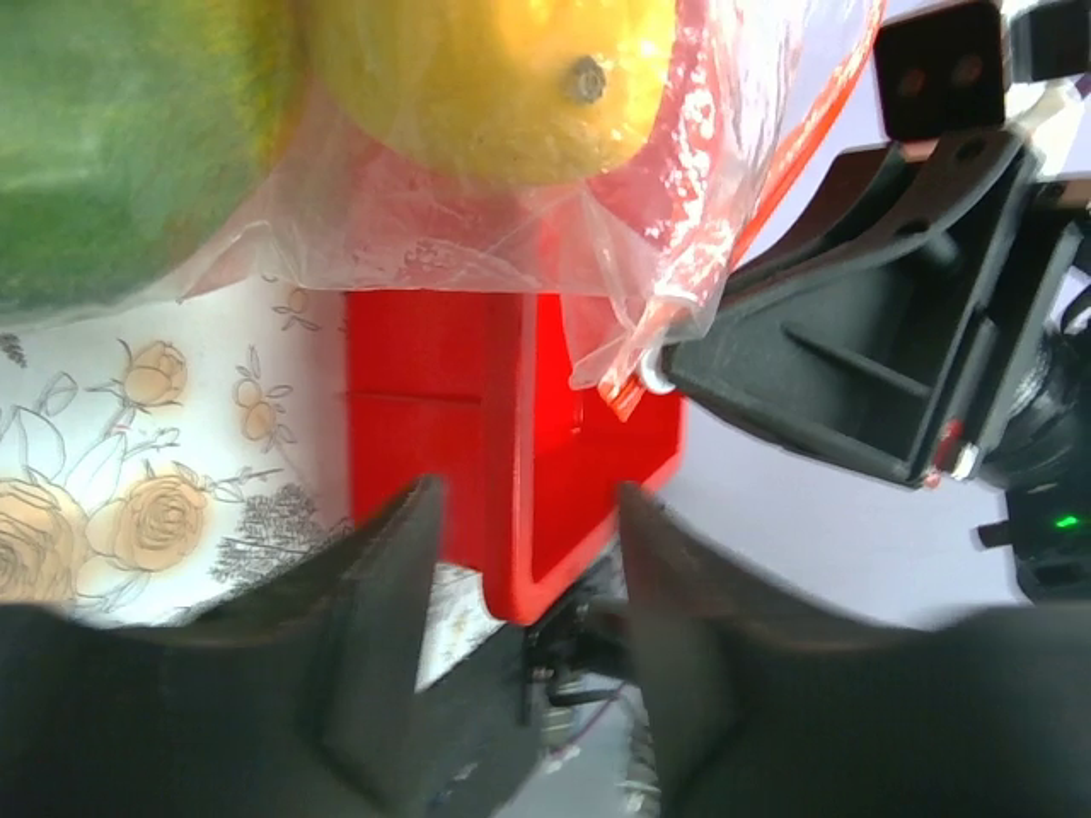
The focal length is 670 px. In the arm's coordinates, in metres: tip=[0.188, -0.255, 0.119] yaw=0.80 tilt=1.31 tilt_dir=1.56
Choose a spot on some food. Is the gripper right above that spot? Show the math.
Food: pixel (120, 115)
Where the gripper would land: (184, 460)
Error right in the picture: about -0.068 m
Error up in the picture: about 0.066 m
Picture right, in the arm's axes = (cos(yaw), sin(yaw)) = (cos(0.80), sin(0.80)) = (0.697, 0.717)
Picture up, in the arm's axes = (-sin(yaw), cos(yaw)) = (-0.717, 0.697)
Move = error right * picture right + error up * picture up = -0.068 * (0.697, 0.717) + 0.066 * (-0.717, 0.697) = (-0.095, -0.003) m
Target = tip + move = (0.188, -0.255) + (-0.095, -0.003) = (0.093, -0.258) m
Distance to move = sqrt((-0.095)^2 + (-0.003)^2) = 0.095 m
Lined up (within 0.02 m)? 0.095 >= 0.02, so no
